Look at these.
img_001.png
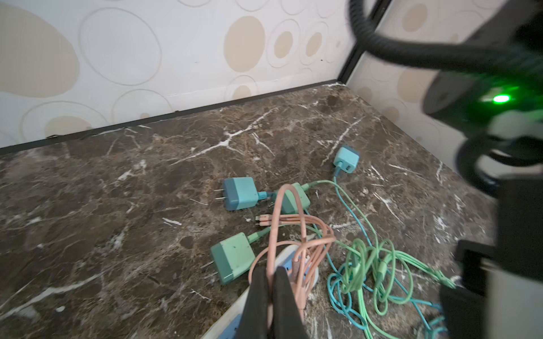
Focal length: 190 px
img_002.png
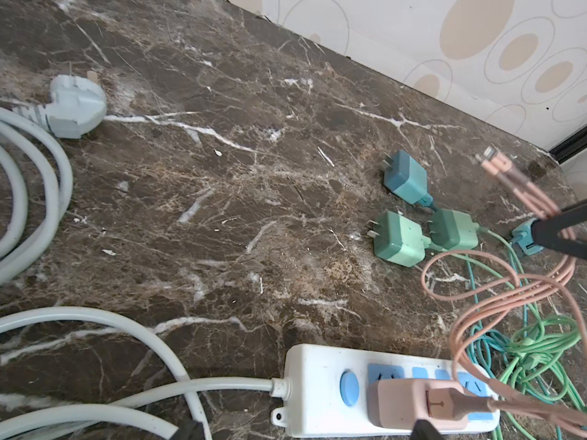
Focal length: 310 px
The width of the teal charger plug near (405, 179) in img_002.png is 1.8 inches.
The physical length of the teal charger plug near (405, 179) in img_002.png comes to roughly 3.0 inches.
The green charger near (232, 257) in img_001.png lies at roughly 8.8 inches from the camera.
